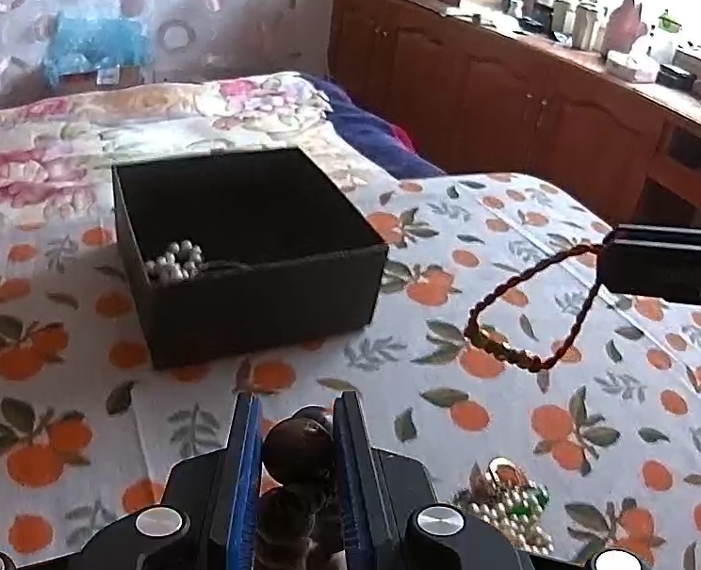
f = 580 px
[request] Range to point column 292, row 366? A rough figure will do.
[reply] 30 cm
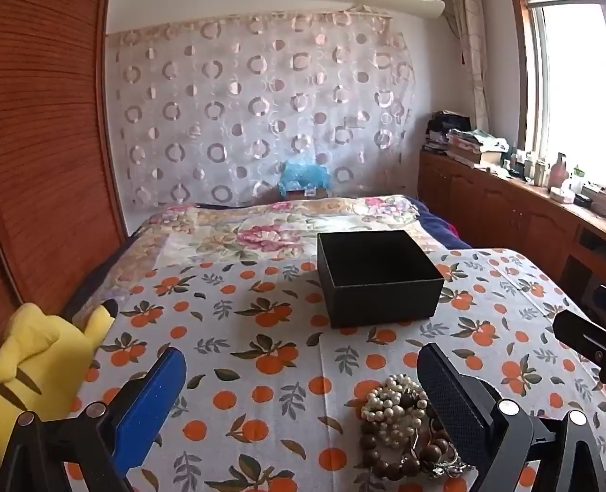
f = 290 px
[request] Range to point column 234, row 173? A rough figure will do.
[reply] 208 cm
